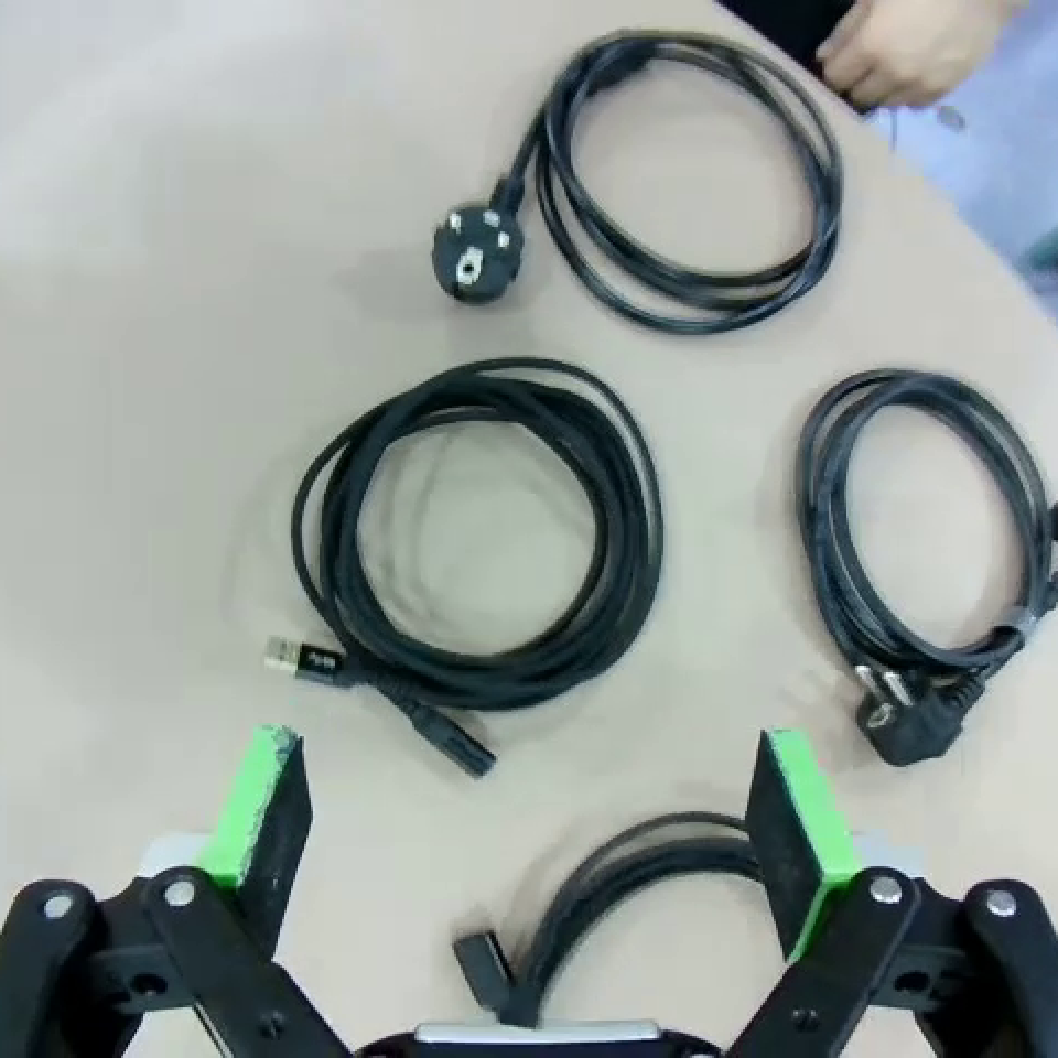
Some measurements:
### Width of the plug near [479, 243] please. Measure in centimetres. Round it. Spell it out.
three centimetres

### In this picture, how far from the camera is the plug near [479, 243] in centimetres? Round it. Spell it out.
twenty-nine centimetres

